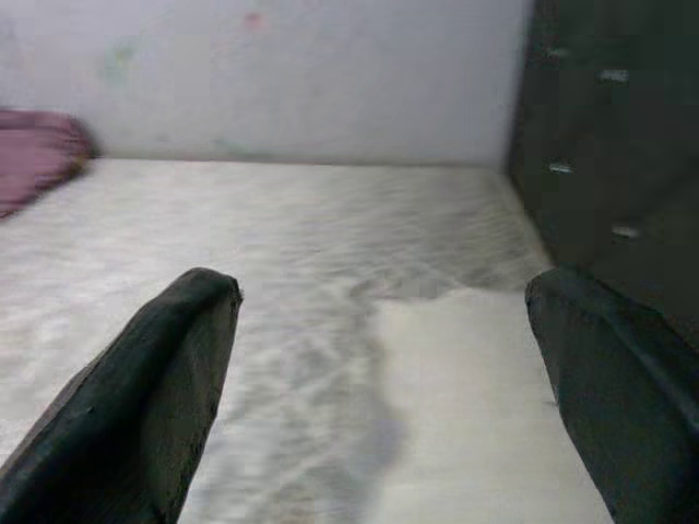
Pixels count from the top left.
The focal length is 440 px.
Q1. Point 318,306 is how far from the camera?
A1. It's about 29.7 inches away.

Q2. Point 68,283 is how far from the camera?
A2. It's about 32.8 inches away.

Q3. Point 304,275 is how far from the camera?
A3. It's about 32.7 inches away.

Q4. Point 634,436 is how far from the camera?
A4. It's about 2.7 inches away.

Q5. Point 627,505 is how far from the camera?
A5. It's about 2.8 inches away.

